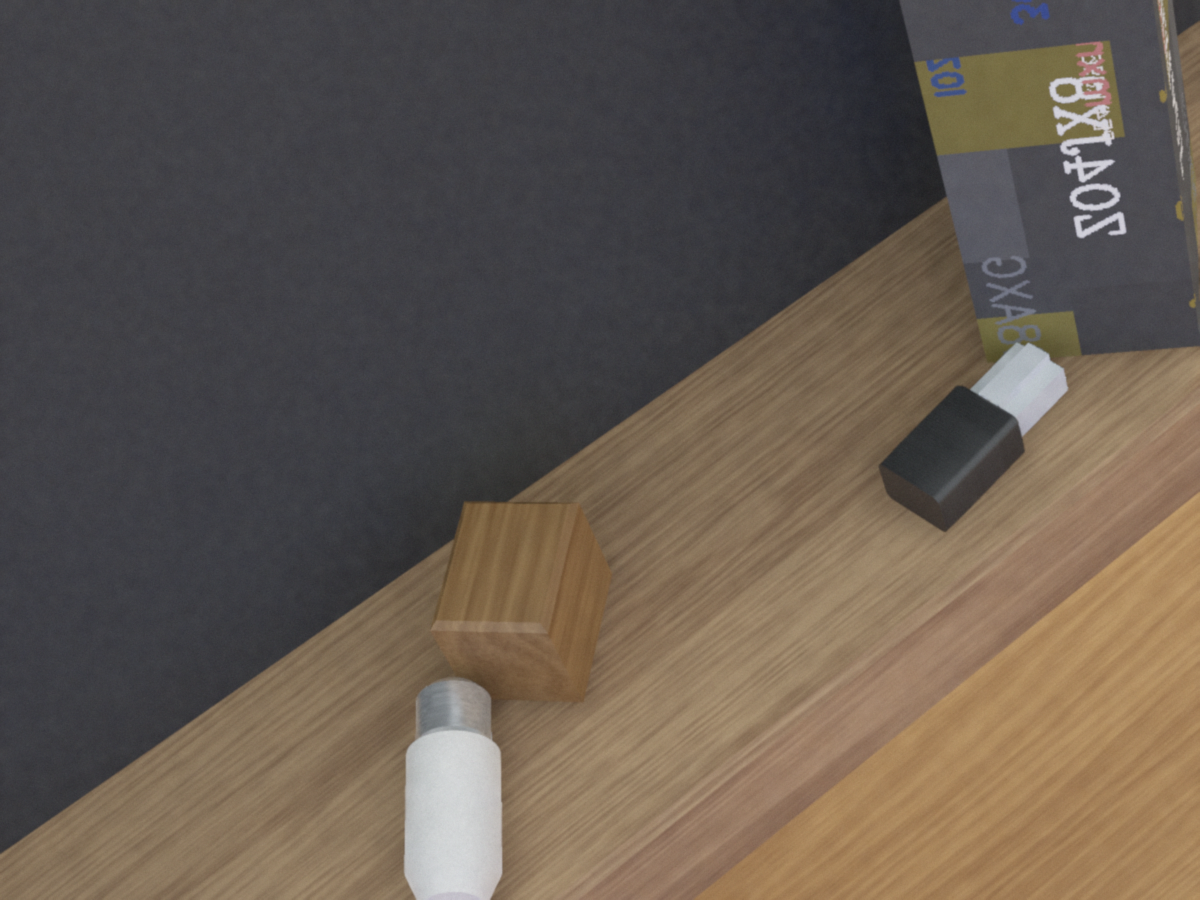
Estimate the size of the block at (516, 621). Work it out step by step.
Real span ≈ 3.9 cm
Opposite edges: (499, 699), (543, 502)
Apparent span = √((543 - 499)² + (699 - 502)²) = 202 px
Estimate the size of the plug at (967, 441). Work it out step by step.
Real span ≈ 4.0 cm
Opposite edges: (904, 506), (1049, 359)
Apparent span = √((1049 - 904)² + (506 - 359)²) = 206 px
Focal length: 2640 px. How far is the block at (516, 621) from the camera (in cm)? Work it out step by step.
Distance from the camera = focal length × real span / apparent span = 2640 × 3.9 / 202 = 51.0 cm
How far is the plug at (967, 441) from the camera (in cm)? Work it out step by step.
Distance from the camera = focal length × real span / apparent span = 2640 × 4.0 / 206 = 51.3 cm
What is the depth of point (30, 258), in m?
0.429
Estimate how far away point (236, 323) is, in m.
0.462
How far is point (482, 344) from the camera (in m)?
0.499
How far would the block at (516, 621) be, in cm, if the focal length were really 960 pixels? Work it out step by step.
Distance from the camera = focal length × real span / apparent span = 960 × 3.9 / 202 = 18.5 cm
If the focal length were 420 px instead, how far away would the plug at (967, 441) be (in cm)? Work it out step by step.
Distance from the camera = focal length × real span / apparent span = 420 × 4.0 / 206 = 8.2 cm
